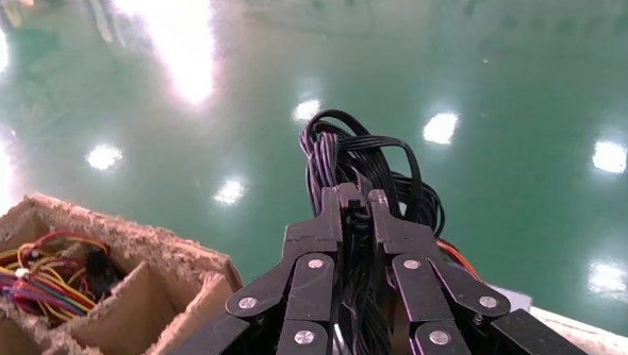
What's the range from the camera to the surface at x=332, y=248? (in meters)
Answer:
0.124 meters
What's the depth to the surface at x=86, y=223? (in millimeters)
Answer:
456 millimeters
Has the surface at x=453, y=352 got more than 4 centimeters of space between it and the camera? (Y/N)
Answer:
Y
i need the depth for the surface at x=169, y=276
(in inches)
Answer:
16.6 inches
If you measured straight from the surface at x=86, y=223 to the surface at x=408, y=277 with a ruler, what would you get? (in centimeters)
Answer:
42.6 centimeters
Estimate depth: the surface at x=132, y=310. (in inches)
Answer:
16.3 inches
